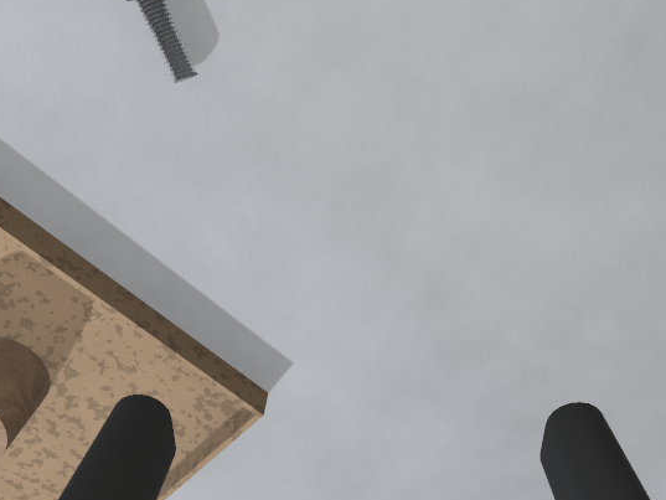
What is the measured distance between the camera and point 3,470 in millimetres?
250

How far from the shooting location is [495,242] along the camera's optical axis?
0.655ft

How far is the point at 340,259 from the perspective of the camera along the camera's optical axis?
0.671 ft

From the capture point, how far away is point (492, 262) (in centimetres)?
20.3

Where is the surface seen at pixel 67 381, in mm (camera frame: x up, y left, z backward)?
(-52, 105, -228)

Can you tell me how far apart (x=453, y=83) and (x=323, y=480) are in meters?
0.181

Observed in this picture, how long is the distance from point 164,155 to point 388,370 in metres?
0.119

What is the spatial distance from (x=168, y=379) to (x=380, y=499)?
0.112 meters

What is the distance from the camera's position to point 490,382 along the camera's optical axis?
0.746 feet

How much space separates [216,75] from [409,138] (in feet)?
0.217

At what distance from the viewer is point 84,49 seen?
175 mm

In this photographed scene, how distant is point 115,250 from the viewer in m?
0.205

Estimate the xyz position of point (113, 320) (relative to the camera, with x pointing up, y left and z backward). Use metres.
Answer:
(-0.027, 0.083, -0.215)

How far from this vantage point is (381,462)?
0.813ft

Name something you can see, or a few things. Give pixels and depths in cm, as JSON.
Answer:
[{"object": "bolt", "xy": [150, 0], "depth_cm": 16.0}]
